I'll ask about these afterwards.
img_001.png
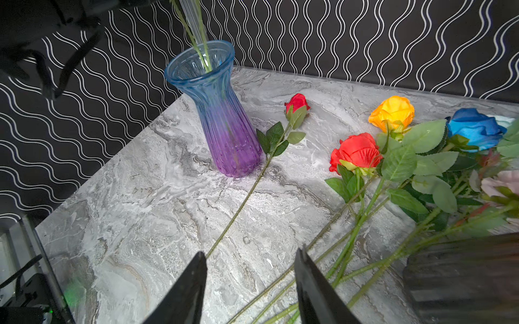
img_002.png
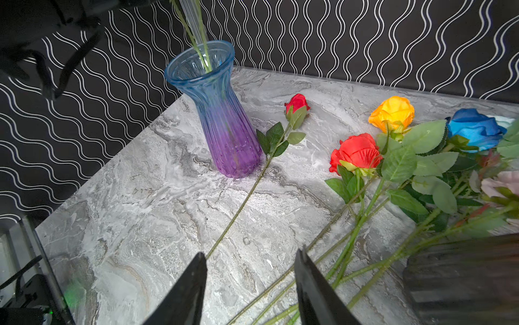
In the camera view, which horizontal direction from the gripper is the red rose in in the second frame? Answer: Right.
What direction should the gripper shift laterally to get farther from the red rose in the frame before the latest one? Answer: Left.
